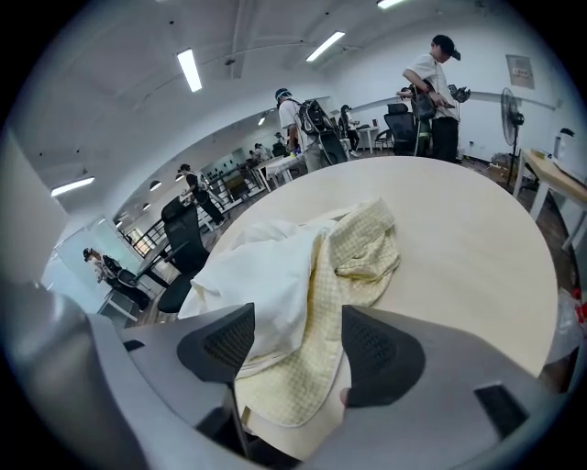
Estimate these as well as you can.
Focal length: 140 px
Q: How far away from the viewer does point column 313, row 150 sit? In cm, please. No need to be exact. Spell it out.
A: one hundred forty-five centimetres
Q: From the camera, how far is point column 318, row 209? In cm, please. No need to be exact. Spell it out.
A: forty-seven centimetres
Q: So how far away from us is point column 193, row 227 in this picture? In cm, please. No need to be exact. Spell it out.
A: one hundred twenty-four centimetres
Q: how far away is point column 178, row 201 from the camera in this shot
In cm, please. No need to be exact. Spell it out.
A: one hundred seventeen centimetres
Q: What's the front-to-back distance from point column 397, row 166 to point column 190, row 253, relative to the camera? In cm, please. No need to be exact. Spell it out.
A: seventy-seven centimetres
Q: depth from camera for point column 209, row 194
In cm, please. No need to be exact. Spell it out.
A: three hundred twenty-nine centimetres
Q: Please determine how far apart point column 178, row 201 and point column 193, row 227 are. In cm, please. No need to be exact. Spell it out.
A: thirty-four centimetres
